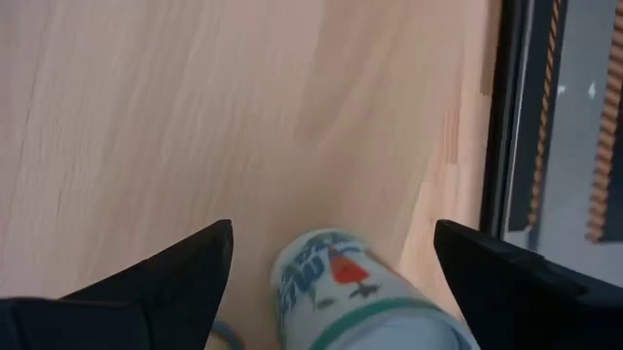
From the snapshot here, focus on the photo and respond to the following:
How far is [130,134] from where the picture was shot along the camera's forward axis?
0.479ft

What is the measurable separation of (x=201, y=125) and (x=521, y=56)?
0.351m

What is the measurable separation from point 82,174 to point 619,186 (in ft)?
6.846

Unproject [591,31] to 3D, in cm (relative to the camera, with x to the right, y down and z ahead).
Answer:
(123.1, -63.3, 136.8)

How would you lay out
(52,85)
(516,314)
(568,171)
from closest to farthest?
(516,314)
(52,85)
(568,171)

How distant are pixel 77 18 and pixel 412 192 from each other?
7.22 inches

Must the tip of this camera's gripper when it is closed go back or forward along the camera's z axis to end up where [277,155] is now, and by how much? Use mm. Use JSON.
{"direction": "forward", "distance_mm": 53}

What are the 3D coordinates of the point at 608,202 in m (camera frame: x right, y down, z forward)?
(1.443, 0.125, 1.508)

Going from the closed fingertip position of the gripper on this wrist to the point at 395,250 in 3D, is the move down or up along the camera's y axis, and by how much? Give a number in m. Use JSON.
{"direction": "down", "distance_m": 0.024}

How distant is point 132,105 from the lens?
0.145 meters

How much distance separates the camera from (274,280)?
0.168 meters

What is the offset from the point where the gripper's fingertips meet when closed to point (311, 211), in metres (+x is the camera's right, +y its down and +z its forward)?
(-0.009, 0.000, 0.060)

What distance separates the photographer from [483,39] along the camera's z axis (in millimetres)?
341

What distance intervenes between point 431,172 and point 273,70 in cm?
25.0

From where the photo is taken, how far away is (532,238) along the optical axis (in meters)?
1.435

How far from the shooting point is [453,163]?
35.3 cm

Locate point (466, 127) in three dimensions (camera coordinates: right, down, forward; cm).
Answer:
(17.6, -5.5, 35.1)

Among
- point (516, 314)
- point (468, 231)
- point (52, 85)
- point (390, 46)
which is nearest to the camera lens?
point (516, 314)

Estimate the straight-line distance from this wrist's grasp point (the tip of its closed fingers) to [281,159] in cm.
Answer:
6.5

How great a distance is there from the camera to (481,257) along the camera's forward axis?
83 millimetres

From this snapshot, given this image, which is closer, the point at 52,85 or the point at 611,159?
the point at 52,85

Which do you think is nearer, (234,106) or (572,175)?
(234,106)

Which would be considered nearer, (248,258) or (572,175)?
(248,258)

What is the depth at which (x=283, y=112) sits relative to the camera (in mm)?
160

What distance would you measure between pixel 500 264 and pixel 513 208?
1.219ft

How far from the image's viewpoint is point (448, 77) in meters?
0.178

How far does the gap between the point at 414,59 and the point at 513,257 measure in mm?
127
